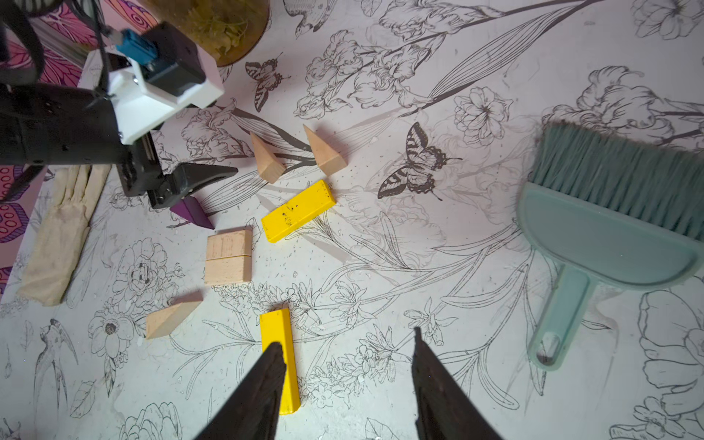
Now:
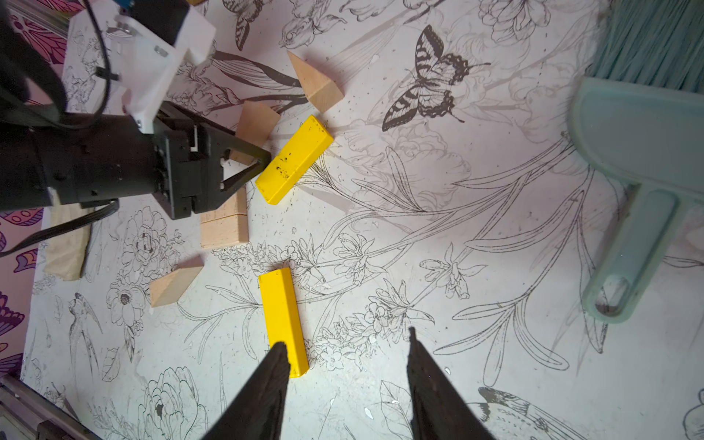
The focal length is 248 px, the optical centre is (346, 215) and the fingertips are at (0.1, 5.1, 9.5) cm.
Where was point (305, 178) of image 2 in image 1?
[308, 229]
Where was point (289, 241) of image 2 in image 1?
[290, 284]
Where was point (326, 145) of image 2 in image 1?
[330, 204]
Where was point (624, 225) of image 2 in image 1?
[555, 294]
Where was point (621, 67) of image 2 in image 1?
[550, 178]
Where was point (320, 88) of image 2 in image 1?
[330, 159]
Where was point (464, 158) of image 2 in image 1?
[442, 228]
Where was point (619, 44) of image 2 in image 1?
[549, 162]
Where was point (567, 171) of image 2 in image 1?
[516, 248]
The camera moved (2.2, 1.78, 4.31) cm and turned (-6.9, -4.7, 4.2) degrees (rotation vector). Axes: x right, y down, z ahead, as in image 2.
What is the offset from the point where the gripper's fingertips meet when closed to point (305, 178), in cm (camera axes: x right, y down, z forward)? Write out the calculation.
In image 1: (308, 229)
Lens distortion: small
With the camera's turn undone = (308, 229) rotated by (6.9, 4.7, -4.2) degrees = (329, 201)
Shift in x = 329 - 305 = 24 px
Pixels from centre = 329 - 346 = -17 px
Depth = (focal length * move right - pixels from centre * move ahead) / shift = (248 * 2.2 - (-17) * 4.31) / 24 = (545.6 - (-73.27)) / 24 = 618.87 / 24 = 25.8 cm
Right of the camera: about -4.3 cm
Down from the camera: about -3.6 cm
Offset = (right, down, depth) - fingertips = (-4.3, -3.6, 25.8) - (0.1, 5.1, 9.5) = (-4.4, -8.7, 16.3) cm
Would closing now pinch that exact spot? no
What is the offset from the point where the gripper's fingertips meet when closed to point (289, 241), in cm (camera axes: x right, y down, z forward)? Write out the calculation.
In image 1: (290, 284)
Lens distortion: small
With the camera's turn undone = (290, 284) rotated by (6.9, 4.7, -4.2) degrees = (316, 255)
Shift in x = 316 - 289 = 27 px
Pixels from centre = 316 - 346 = -30 px
Depth = (focal length * move right - pixels from centre * move ahead) / shift = (248 * 2.2 - (-30) * 4.31) / 27 = (545.6 - (-129.3)) / 27 = 674.9 / 27 = 25.0 cm
Right of the camera: about -5.8 cm
Down from the camera: about 2.4 cm
Offset = (right, down, depth) - fingertips = (-5.8, 2.4, 25.0) - (0.1, 5.1, 9.5) = (-5.9, -2.7, 15.5) cm
Would closing now pinch that exact spot? no
